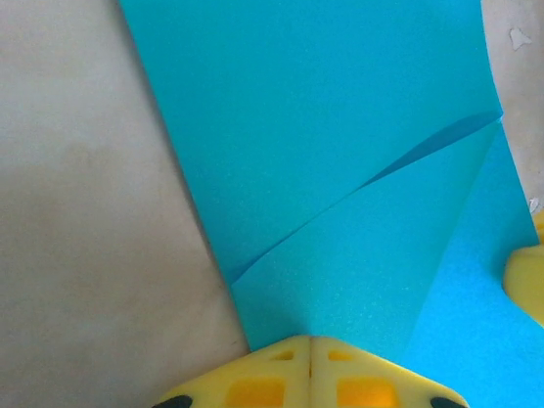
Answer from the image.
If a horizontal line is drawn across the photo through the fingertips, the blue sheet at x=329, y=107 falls above it.
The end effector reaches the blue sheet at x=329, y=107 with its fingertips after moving 0cm right, 6cm up and 1cm forward.
